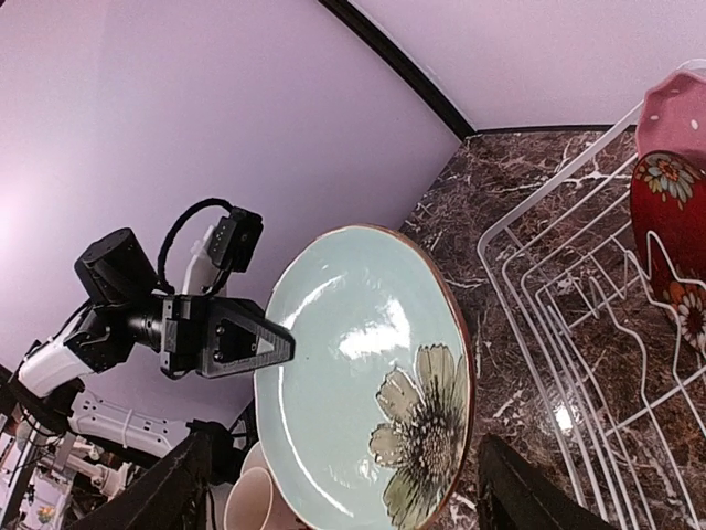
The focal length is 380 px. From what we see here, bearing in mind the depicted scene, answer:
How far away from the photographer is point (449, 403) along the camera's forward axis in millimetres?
152

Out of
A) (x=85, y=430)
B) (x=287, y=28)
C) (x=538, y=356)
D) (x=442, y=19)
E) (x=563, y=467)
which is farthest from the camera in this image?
(x=287, y=28)

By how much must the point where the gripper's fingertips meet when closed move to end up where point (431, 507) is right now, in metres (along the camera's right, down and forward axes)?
(0.039, 0.055, 0.047)

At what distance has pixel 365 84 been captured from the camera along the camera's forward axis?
684 millimetres

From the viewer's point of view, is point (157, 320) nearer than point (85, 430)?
Yes

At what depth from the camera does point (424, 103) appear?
0.732 m

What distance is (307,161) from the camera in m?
0.682

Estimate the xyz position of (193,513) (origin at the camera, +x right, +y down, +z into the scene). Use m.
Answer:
(-0.039, 0.064, 0.078)

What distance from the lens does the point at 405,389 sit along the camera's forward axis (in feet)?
0.617

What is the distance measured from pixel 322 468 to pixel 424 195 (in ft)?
1.935

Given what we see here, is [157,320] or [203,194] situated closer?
[157,320]

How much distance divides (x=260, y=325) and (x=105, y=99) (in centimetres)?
55.0

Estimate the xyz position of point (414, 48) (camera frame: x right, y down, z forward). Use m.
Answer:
(0.136, -0.413, 0.629)

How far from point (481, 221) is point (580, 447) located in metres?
0.363

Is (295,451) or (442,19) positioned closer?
(295,451)

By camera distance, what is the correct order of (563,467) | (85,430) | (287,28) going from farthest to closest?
(287,28), (85,430), (563,467)

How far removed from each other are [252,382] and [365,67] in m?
0.683

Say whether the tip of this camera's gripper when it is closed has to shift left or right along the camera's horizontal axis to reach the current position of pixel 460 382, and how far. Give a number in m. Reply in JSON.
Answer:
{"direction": "right", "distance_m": 0.048}

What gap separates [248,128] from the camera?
633 mm

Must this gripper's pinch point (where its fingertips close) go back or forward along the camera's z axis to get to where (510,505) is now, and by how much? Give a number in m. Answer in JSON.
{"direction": "back", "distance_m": 0.024}

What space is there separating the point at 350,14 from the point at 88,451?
1560mm

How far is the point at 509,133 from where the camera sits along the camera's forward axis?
609mm

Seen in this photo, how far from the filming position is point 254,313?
30.1cm

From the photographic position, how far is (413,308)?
18.7 centimetres

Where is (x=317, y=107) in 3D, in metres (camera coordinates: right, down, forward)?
(-0.048, -0.296, 0.665)

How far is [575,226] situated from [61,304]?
2.756ft

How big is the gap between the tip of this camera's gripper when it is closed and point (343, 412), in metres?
0.141
